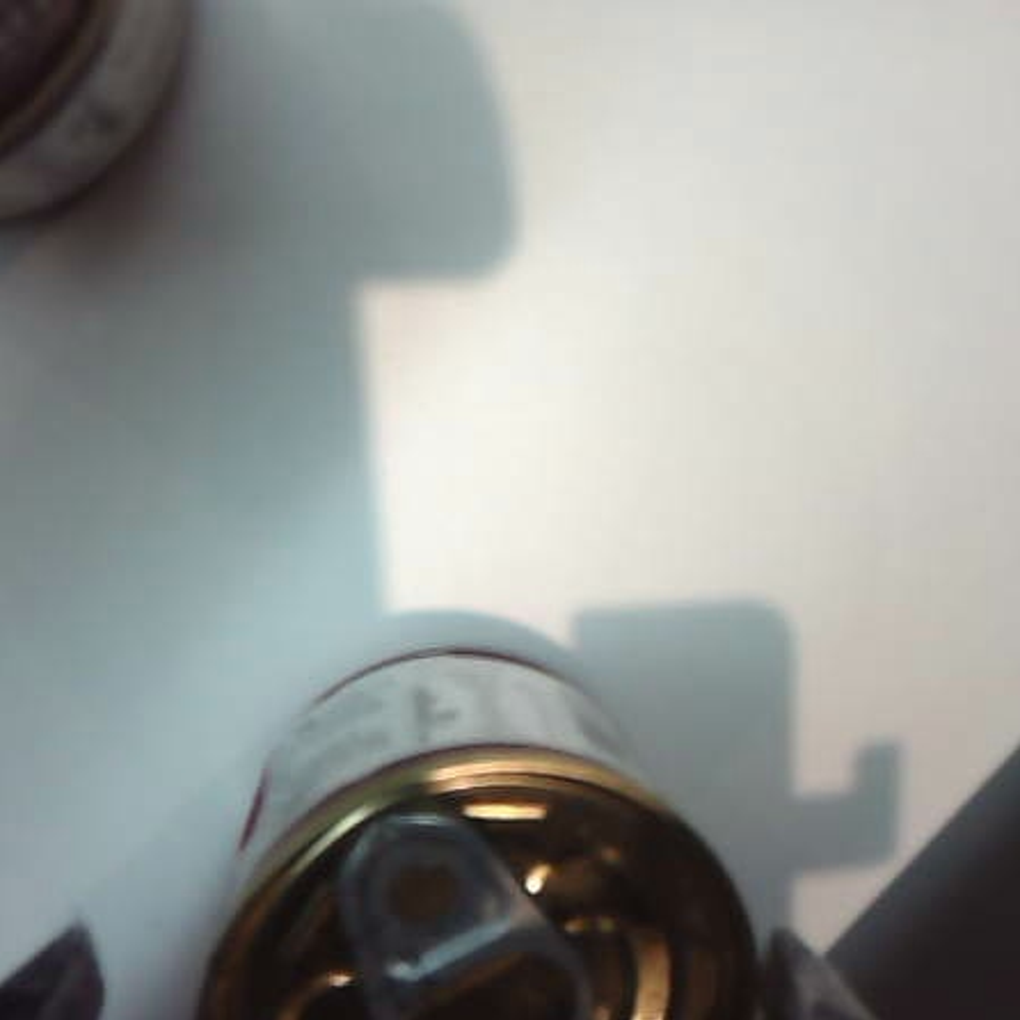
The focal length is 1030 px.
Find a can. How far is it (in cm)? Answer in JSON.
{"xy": [476, 915], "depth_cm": 9.4}
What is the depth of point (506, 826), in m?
0.096
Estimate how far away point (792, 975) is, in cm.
9.3
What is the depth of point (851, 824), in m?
0.148
